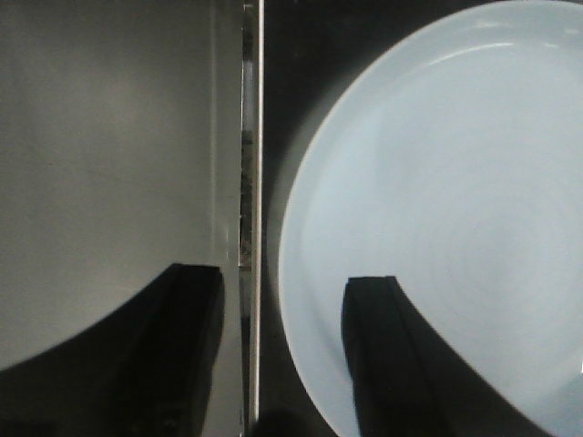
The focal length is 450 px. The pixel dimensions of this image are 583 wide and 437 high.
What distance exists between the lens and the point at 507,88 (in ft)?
0.552

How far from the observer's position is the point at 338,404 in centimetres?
16.4

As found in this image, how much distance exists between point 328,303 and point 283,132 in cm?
6.5

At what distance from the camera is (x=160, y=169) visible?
2.831 ft

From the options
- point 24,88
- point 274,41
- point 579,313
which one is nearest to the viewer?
point 274,41

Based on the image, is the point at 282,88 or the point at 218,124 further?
the point at 218,124

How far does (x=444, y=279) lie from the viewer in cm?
17.2

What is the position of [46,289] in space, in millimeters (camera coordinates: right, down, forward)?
(-453, 173, 873)

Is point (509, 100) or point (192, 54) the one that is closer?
point (509, 100)

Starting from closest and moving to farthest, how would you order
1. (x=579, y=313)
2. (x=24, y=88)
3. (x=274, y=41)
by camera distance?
(x=274, y=41)
(x=579, y=313)
(x=24, y=88)

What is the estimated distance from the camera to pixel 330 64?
0.159 metres

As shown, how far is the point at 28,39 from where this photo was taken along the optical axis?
2.718ft

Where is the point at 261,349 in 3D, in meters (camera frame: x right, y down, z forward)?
(-0.007, 0.058, 0.173)

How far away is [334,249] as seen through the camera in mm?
165

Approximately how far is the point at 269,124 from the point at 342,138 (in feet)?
0.086

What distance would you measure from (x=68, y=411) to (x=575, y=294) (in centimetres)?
18.9

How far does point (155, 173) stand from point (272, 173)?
741 millimetres

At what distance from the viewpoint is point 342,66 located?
0.524 ft

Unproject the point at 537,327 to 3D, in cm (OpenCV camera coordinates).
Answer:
(10.1, 5.1, 17.9)

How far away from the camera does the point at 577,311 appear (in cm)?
18.1

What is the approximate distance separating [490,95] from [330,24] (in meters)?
0.065

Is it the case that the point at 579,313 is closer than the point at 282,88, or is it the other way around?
the point at 282,88

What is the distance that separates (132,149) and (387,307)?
82.6cm
